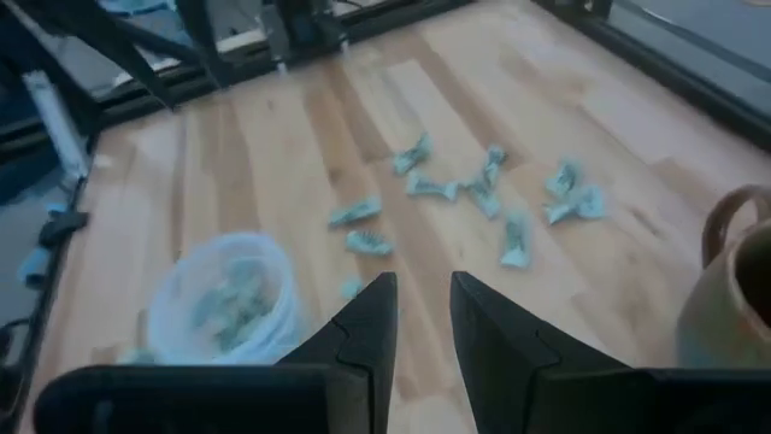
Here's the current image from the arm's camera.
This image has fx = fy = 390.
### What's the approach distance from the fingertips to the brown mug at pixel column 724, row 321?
7.2 centimeters ahead.

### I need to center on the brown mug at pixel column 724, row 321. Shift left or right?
Pretty sure it's right.

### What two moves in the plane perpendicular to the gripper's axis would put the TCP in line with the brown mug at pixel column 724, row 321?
Move the gripper 16.3 centimeters to the right and 6.2 centimeters down.

